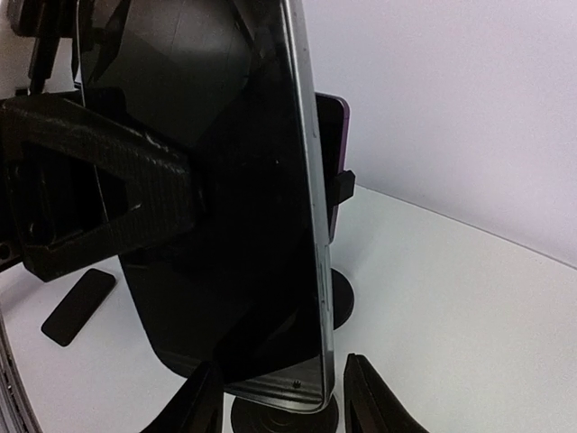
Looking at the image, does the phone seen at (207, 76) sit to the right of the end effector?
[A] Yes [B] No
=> B
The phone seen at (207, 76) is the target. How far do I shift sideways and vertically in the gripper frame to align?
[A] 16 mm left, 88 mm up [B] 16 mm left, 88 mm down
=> A
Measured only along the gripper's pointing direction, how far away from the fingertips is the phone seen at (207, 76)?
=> 13 mm
